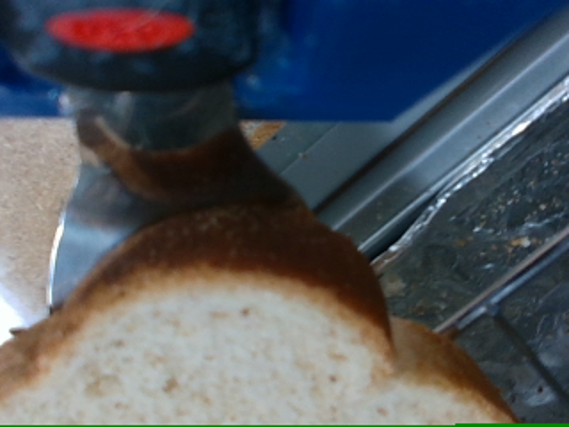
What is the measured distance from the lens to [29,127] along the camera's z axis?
0.664 feet

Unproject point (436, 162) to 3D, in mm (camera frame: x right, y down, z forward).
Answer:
(36, -12, 136)

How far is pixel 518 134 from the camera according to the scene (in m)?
0.134

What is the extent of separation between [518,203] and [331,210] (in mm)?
56

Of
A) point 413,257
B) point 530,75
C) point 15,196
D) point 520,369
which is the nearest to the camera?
point 530,75

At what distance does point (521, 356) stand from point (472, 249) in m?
0.047

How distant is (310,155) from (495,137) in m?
0.047

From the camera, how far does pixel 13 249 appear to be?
21.9 centimetres

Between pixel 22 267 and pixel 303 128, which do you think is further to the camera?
pixel 22 267

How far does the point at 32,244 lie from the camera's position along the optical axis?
0.719 feet

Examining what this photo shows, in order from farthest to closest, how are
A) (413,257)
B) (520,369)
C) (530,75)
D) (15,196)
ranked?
(15,196) → (520,369) → (413,257) → (530,75)

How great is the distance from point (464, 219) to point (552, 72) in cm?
4.6

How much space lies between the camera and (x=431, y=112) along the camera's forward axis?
0.142 metres

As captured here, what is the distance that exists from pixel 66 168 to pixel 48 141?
12mm

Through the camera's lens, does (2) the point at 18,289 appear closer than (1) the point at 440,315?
No

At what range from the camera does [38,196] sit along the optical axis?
8.36 inches

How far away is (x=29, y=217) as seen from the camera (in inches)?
8.46

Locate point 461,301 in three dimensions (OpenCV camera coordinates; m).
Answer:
(0.053, 0.028, 0.172)

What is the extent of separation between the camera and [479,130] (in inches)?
5.27

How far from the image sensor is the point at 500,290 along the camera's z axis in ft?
0.562

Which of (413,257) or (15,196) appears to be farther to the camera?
(15,196)

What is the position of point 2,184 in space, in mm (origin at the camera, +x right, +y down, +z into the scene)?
(-111, -10, 209)
